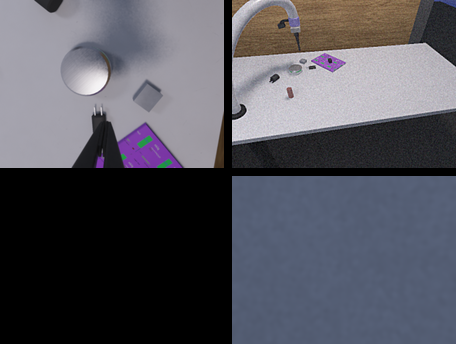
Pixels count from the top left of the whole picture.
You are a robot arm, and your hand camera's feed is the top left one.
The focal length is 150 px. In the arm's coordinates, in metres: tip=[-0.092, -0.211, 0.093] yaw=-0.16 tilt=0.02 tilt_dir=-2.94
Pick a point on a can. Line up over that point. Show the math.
Can: at (86, 70)
Going straight down, the gripper lands at: (111, 92)
Offset right in the picture ≈ -0.042 m
Offset up in the picture ≈ 0.045 m
Picture right, in the arm's axes = (cos(yaw), sin(yaw)) = (cos(-0.16), sin(-0.16)) = (0.987, -0.159)
Picture up, in the arm's axes = (-sin(yaw), cos(yaw)) = (0.159, 0.987)
Move = offset right × picture right + offset up × picture up = -0.042 × (0.987, -0.159) + 0.045 × (0.159, 0.987) = (-0.034, 0.051) m
Goal = tip + move = (-0.092, -0.211) + (-0.034, 0.051) = (-0.126, -0.160) m
Length of the move = √((-0.034)² + 0.051²) = 0.061 m
Already lined up (within 0.02 m)? 0.061 ≥ 0.02, so no
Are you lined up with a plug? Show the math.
Plug: at (97, 118)
Going straight down, the gripper lands at: (111, 92)
Offset right in the picture ≈ -0.025 m
Offset up in the picture ≈ -0.047 m
Picture right, in the arm's axes = (cos(yaw), sin(yaw)) = (cos(-0.16), sin(-0.16)) = (0.987, -0.159)
Picture up, in the arm's axes = (-sin(yaw), cos(yaw)) = (0.159, 0.987)
Move = offset right × picture right + offset up × picture up = -0.025 × (0.987, -0.159) + (-0.047) × (0.159, 0.987) = (-0.032, -0.042) m
Goal = tip + move = (-0.092, -0.211) + (-0.032, -0.042) = (-0.124, -0.253) m
Length of the move = √((-0.032)² + (-0.042)²) = 0.053 m
Lined up (within 0.02 m)? 0.053 ≥ 0.02, so no
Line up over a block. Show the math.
Block: at (147, 97)
Going straight down, the gripper lands at: (111, 92)
Offset right in the picture ≈ 0.064 m
Offset up in the picture ≈ -0.002 m
Picture right, in the arm's axes = (cos(yaw), sin(yaw)) = (cos(-0.16), sin(-0.16)) = (0.987, -0.159)
Picture up, in the arm's axes = (-sin(yaw), cos(yaw)) = (0.159, 0.987)
Move = offset right × picture right + offset up × picture up = 0.064 × (0.987, -0.159) + (-0.002) × (0.159, 0.987) = (0.063, -0.012) m
Goal = tip + move = (-0.092, -0.211) + (0.063, -0.012) = (-0.029, -0.223) m
Length of the move = √(0.063² + (-0.012)²) = 0.064 m
Already lined up (within 0.02 m)? 0.064 ≥ 0.02, so no
